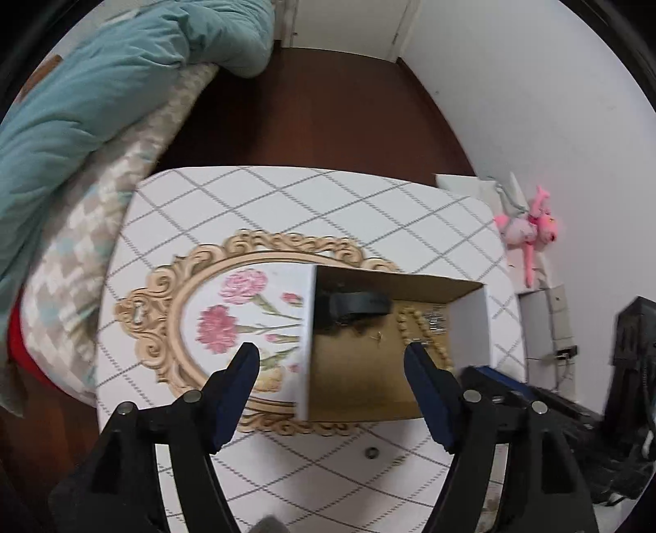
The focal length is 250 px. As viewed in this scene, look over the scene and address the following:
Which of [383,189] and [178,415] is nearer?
[178,415]

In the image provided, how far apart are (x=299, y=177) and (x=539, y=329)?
89.5 centimetres

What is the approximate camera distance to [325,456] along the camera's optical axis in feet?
0.67

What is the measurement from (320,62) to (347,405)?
1.90 metres

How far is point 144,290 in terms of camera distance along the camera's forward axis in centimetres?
22.4

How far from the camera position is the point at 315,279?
0.21 metres

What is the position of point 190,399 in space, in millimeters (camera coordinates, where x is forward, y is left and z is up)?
(69, 47, -41)

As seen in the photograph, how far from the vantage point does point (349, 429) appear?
219 millimetres

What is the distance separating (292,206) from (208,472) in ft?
0.92

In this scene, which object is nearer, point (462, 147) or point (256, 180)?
point (256, 180)

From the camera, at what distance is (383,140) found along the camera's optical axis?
1.02 m

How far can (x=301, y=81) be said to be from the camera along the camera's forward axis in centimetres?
111.2

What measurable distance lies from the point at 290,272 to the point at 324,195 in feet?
0.37

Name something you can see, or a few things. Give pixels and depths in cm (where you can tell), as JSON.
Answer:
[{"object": "white table", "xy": [287, 197], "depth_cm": 29.3}, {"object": "open cardboard box", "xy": [472, 328], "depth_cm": 23.2}, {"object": "black watch band", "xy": [357, 306]}, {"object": "wooden bead bracelet", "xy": [418, 328]}, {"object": "pink plush toy", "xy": [529, 234], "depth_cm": 60.3}, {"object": "gold-framed flower motif", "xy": [230, 316], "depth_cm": 23.6}]

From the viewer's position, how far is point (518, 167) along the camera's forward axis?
683 millimetres

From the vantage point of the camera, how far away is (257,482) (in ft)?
0.60

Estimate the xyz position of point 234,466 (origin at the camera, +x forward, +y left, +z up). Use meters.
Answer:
(0.184, 0.095, -0.186)

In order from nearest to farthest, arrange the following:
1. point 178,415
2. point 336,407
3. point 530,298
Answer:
point 178,415
point 336,407
point 530,298
